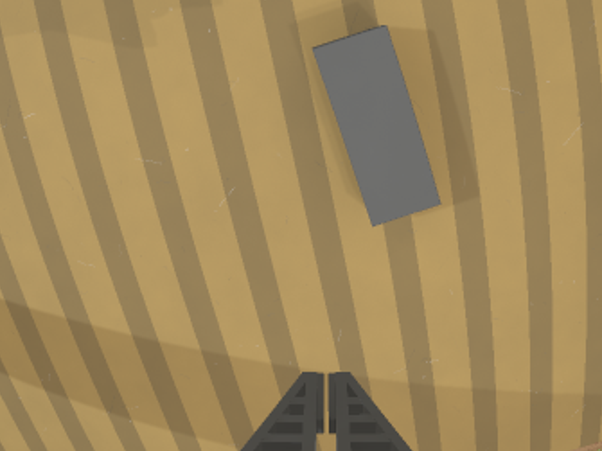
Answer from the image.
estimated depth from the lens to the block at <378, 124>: 263 mm
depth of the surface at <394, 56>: 252 mm
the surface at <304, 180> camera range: 303 mm
